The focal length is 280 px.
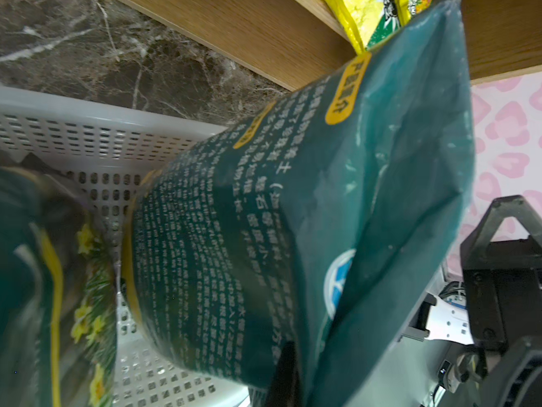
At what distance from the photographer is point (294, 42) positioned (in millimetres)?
384

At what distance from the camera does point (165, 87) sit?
0.33m

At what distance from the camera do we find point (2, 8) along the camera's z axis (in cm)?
26.4

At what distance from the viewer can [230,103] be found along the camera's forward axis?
1.212 feet

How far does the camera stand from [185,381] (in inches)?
11.27

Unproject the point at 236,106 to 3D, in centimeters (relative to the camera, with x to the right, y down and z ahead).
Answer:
(-4.4, -12.1, 37.4)

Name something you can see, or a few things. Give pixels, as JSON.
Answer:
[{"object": "dark green soil bag", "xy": [279, 217]}]

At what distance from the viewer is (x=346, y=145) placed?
70 mm

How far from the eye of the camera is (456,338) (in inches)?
15.56

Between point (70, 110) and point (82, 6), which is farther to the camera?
point (82, 6)

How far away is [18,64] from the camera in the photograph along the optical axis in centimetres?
27.3

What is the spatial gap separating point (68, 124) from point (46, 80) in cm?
10.5

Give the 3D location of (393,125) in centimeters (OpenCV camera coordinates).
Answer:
(3.5, -2.0, 7.4)

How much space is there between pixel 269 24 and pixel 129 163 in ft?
0.79

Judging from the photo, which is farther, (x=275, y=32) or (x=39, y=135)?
(x=275, y=32)

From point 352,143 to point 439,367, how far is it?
949 millimetres

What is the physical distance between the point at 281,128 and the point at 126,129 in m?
0.19

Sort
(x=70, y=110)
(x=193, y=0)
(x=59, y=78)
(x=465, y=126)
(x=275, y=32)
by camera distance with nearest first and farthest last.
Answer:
(x=465, y=126), (x=70, y=110), (x=59, y=78), (x=193, y=0), (x=275, y=32)
